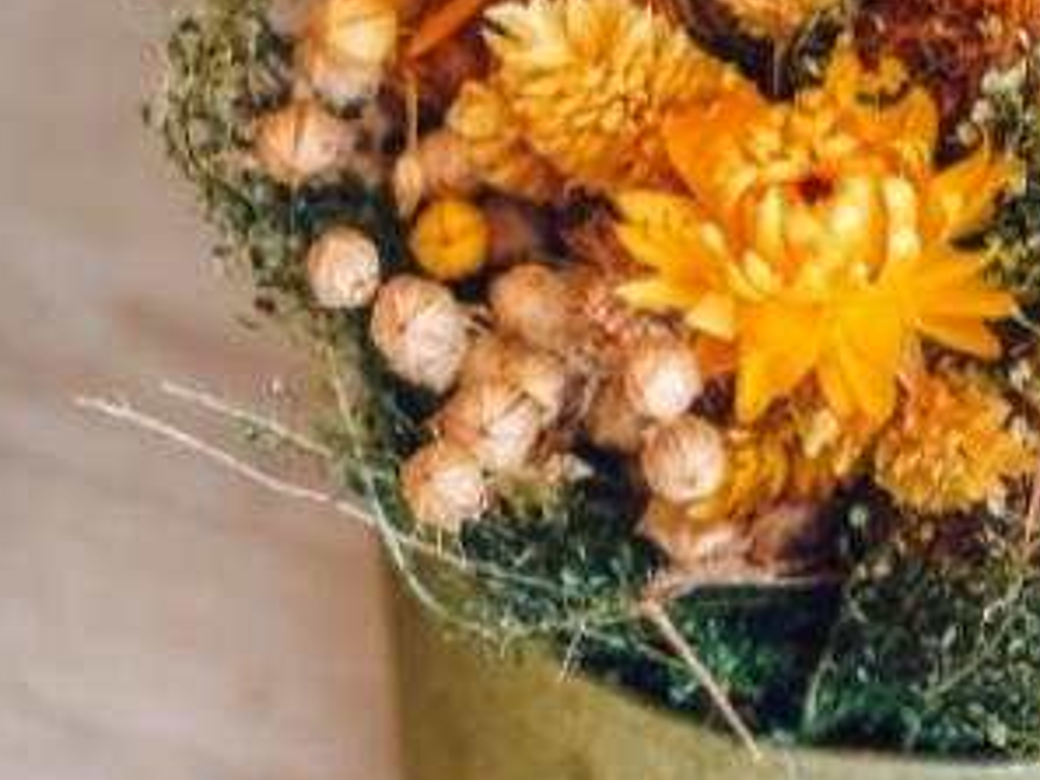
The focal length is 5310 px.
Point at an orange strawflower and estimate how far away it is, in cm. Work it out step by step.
Location: (821, 243)
Edges: (625, 194), (1013, 302)
Apparent size = sqrt((1013 - 625)^2 + (302 - 194)^2) = 403 px
Real size: about 3.9 cm
Distance from the camera = focal length * real size / apparent size = 5310 * 3.9 / 403 = 51.4 cm
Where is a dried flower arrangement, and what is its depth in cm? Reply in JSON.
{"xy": [1024, 36], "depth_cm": 53.4}
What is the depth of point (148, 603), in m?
0.797
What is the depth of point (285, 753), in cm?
77.9
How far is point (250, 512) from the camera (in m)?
0.810
